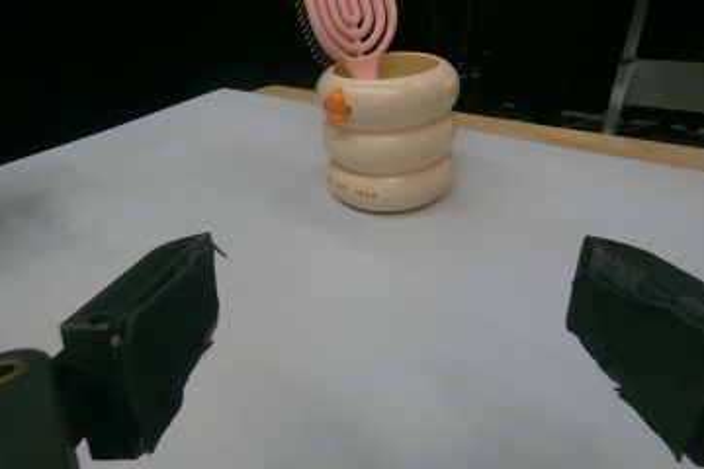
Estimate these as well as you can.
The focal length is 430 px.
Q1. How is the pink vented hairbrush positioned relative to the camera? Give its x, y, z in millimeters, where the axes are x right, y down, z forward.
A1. (1, -151, 306)

